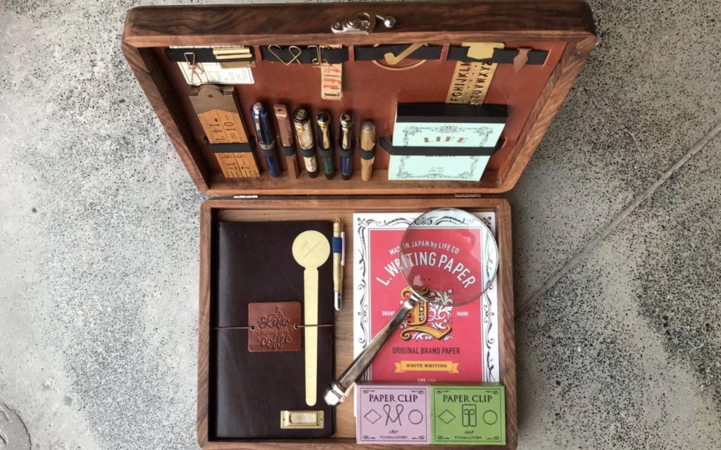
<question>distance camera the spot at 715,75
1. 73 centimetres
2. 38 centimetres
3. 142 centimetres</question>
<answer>1.</answer>
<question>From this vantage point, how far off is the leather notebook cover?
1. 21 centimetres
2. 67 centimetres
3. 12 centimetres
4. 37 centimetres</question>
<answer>2.</answer>
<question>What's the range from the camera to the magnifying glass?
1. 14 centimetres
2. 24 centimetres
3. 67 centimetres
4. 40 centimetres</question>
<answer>3.</answer>
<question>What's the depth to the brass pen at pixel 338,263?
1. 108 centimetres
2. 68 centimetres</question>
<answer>2.</answer>
